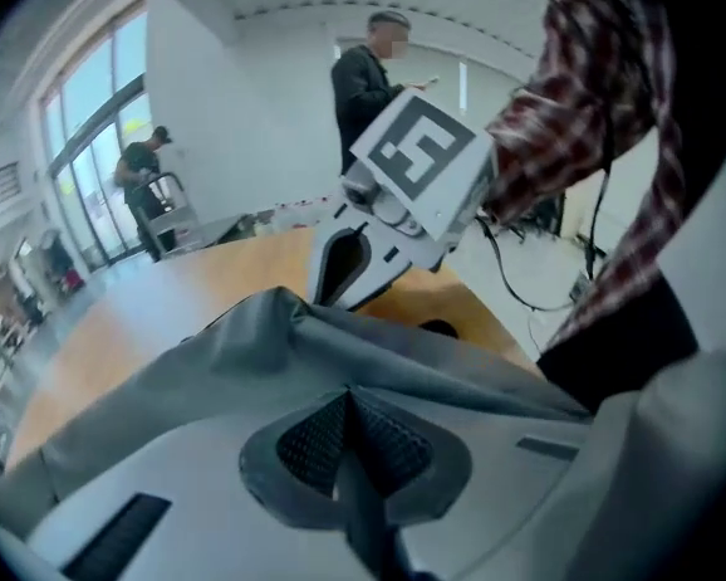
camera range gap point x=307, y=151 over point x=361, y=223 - 1751 mm
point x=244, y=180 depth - 1900 mm
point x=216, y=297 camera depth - 280 mm
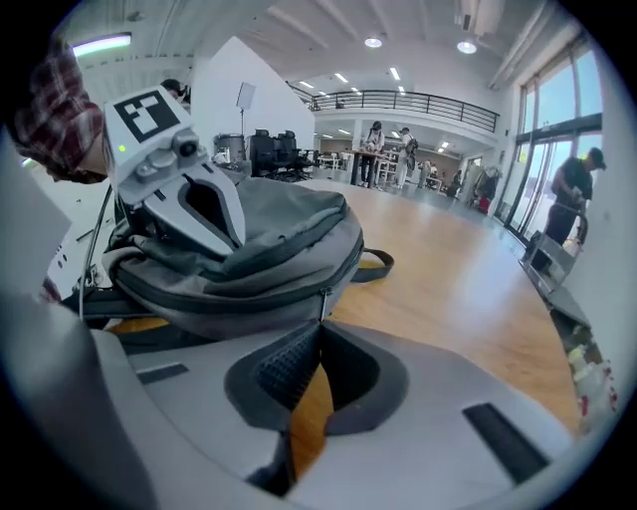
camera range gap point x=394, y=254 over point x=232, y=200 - 127 mm
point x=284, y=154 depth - 2908 mm
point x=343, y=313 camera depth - 166 mm
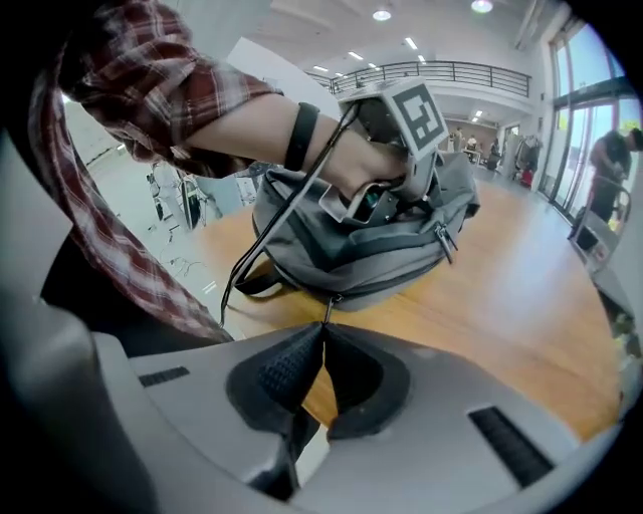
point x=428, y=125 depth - 99 mm
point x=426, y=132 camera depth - 101 mm
